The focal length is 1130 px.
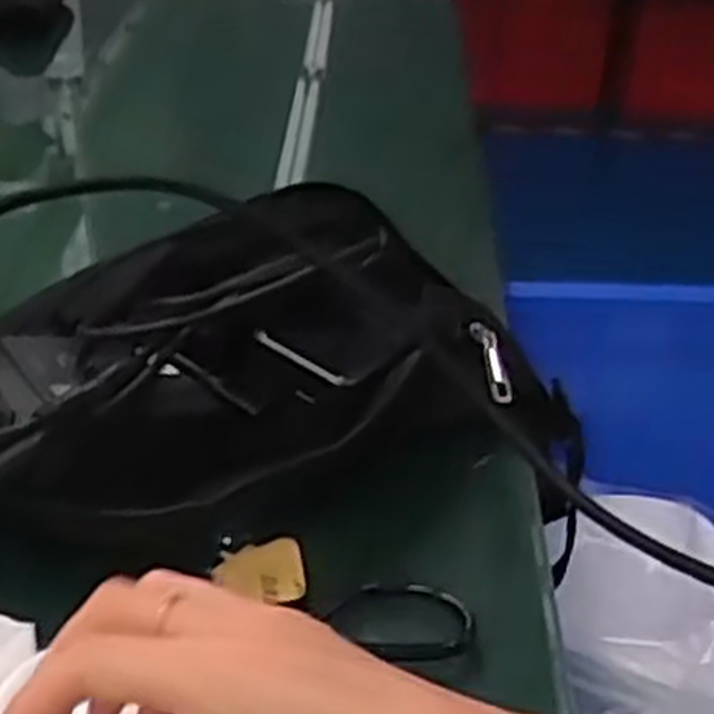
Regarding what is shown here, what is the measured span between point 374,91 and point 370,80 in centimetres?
5.1

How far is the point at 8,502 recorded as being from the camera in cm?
44.7

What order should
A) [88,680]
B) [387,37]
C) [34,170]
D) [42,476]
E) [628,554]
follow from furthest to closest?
[387,37] → [34,170] → [628,554] → [42,476] → [88,680]

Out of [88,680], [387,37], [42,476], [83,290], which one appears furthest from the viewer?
[387,37]

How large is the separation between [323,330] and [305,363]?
1.8cm

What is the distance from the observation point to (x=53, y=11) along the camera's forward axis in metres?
1.117

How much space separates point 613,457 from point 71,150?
872 mm

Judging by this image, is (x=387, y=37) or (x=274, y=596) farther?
(x=387, y=37)

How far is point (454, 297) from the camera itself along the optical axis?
561mm

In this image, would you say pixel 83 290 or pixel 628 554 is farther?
pixel 628 554

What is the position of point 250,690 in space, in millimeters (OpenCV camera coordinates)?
(-28, 87, 291)

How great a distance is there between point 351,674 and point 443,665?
0.466 feet

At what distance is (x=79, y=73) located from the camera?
130.5 centimetres

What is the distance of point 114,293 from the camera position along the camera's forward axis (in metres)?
0.540

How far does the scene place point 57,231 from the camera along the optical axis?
5.300ft

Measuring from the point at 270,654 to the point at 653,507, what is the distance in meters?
0.576

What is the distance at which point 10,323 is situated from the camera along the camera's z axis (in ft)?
1.779

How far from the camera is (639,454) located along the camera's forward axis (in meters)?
0.865

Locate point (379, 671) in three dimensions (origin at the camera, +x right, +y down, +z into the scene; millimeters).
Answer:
(6, 85, 302)

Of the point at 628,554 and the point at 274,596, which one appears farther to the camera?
the point at 628,554

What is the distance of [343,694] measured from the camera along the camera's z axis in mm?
292

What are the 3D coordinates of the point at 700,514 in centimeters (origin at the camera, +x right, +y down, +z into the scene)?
(24.9, 11.4, 81.8)

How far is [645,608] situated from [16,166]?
0.988 m
